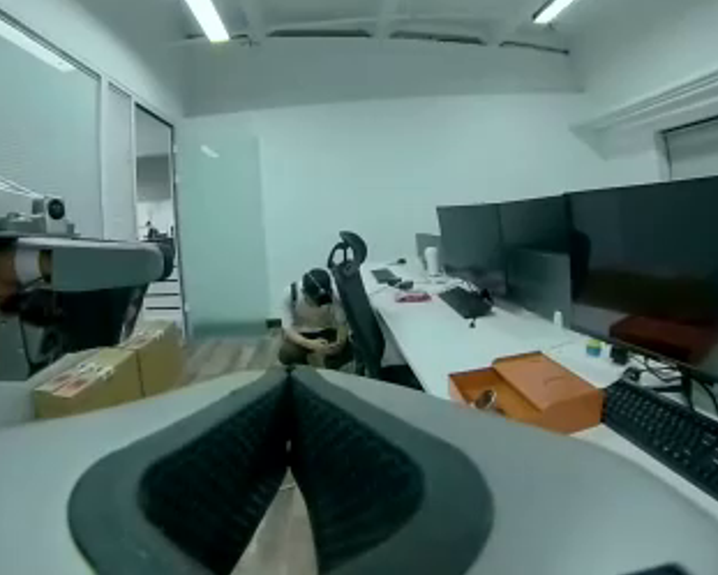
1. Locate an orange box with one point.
(x=552, y=391)
